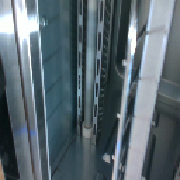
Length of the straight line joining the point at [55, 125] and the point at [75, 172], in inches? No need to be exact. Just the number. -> 2
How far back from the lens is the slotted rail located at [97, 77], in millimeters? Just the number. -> 224
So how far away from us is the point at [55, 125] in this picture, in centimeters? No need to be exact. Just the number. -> 20
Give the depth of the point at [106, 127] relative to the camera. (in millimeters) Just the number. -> 247
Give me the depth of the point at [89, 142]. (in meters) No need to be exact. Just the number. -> 0.23
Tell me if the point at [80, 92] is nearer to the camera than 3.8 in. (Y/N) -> N
